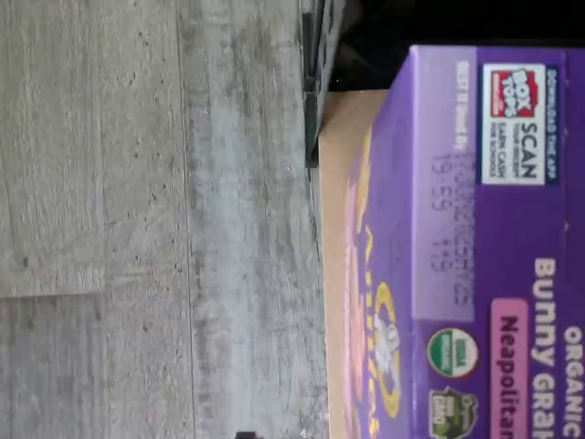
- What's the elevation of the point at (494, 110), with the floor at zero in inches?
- Its height is 10.9 inches.
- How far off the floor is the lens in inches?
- The camera is at 15.2 inches.
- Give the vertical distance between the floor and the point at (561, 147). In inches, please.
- Its height is 10.9 inches.
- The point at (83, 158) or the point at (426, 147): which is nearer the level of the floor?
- The point at (83, 158) is lower.
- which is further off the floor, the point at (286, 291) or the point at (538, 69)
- It's the point at (538, 69).
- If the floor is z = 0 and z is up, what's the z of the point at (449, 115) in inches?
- It's 10.8 inches up.
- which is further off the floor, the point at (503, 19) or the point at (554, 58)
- It's the point at (554, 58).
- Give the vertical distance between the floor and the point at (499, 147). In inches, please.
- Its height is 10.9 inches.
